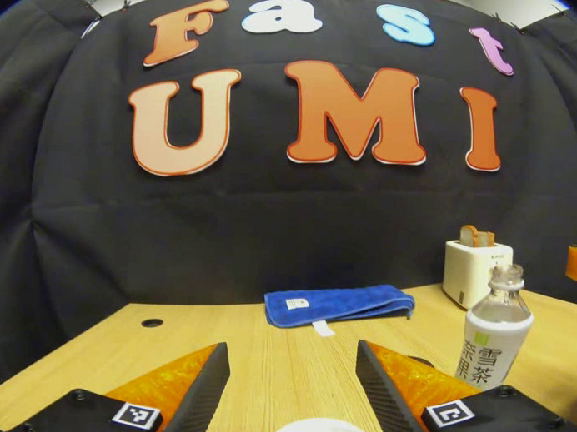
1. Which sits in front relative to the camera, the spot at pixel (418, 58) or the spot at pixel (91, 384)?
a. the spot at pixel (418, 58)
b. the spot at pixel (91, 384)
b
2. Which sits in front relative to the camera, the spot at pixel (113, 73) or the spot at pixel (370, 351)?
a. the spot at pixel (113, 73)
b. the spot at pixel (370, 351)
b
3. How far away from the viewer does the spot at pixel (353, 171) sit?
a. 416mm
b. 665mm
b
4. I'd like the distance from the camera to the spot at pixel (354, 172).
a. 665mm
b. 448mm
a
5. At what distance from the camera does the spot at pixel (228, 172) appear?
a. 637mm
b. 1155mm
a
